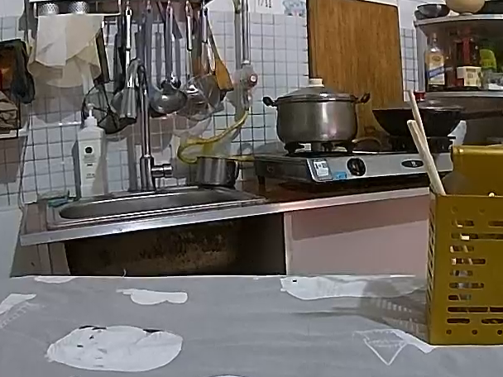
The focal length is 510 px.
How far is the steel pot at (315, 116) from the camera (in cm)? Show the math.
True size ≈ 17.0 cm
Edge pixels: (316, 85), (316, 143)
Size in pixels = 143 - 85 = 58 px
Distance from the camera = focal length * true size / size in pixels = 510 * 17.0 / 58 = 149.5 cm
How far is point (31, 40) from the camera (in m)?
1.25
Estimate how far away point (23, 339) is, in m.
0.41
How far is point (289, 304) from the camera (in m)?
0.51
